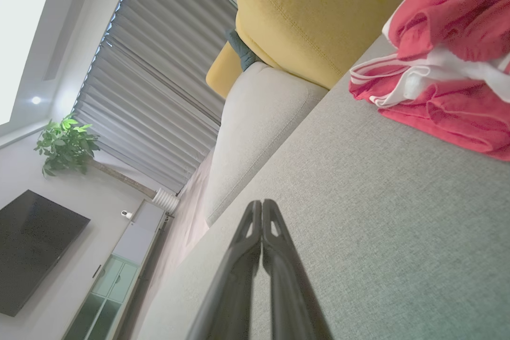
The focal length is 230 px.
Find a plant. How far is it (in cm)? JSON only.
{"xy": [67, 144], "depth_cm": 301.2}
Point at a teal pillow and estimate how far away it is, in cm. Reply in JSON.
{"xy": [247, 57], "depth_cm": 219.9}
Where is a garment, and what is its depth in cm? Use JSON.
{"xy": [480, 27], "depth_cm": 13.2}
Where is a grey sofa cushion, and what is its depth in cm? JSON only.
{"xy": [423, 221], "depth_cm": 16.1}
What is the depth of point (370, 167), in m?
0.220
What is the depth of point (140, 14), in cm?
304.3
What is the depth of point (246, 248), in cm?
7.7
